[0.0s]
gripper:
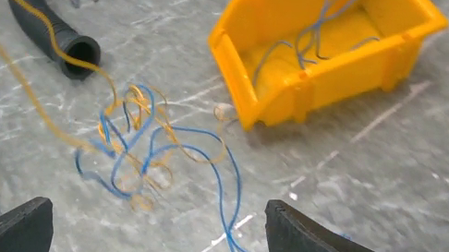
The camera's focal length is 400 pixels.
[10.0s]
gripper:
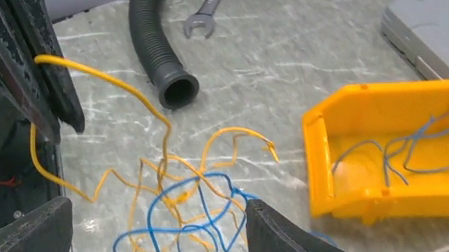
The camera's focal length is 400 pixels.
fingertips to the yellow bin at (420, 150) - 0.391 m
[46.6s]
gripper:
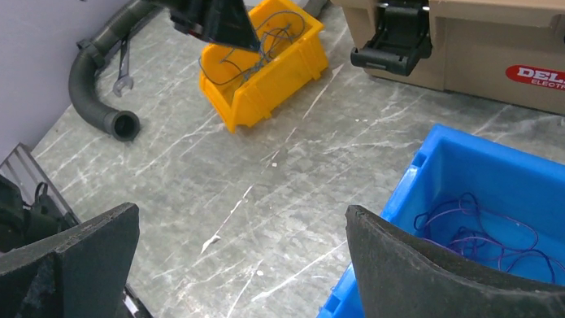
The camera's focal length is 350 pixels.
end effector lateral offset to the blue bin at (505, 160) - Right: 0.194 m
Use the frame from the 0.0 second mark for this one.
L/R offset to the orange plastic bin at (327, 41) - Right: 0.170 m
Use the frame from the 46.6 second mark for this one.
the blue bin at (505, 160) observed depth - 0.263 m
